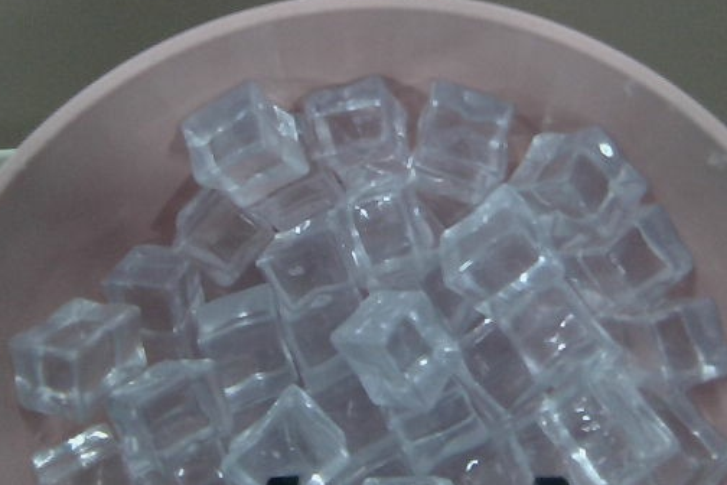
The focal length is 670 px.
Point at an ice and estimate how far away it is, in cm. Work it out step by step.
Position in the image: (82, 351)
Opposite edges: (70, 301), (87, 420)
Size in the image = sqrt((87 - 70)^2 + (420 - 301)^2) = 120 px
True size: about 2.9 cm
Depth = focal length * true size / size in the image = 670 * 2.9 / 120 = 16.2 cm
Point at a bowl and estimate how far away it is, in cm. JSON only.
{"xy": [91, 186], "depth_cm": 15.6}
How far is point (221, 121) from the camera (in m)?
0.17
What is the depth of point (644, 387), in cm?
16.9
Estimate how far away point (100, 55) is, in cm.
23.8
